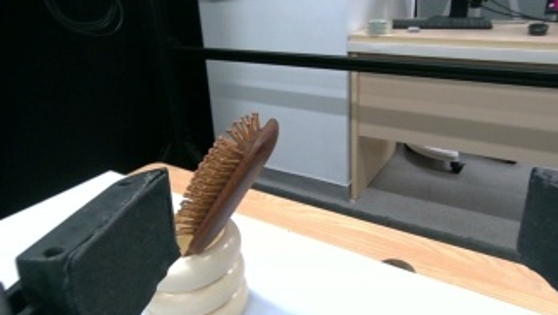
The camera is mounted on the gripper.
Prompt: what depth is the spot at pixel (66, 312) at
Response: approx. 0.2 ft

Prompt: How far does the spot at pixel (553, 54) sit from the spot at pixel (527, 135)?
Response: approx. 1.0 ft

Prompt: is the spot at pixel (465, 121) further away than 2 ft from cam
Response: yes

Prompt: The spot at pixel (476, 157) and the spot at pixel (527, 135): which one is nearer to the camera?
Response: the spot at pixel (527, 135)

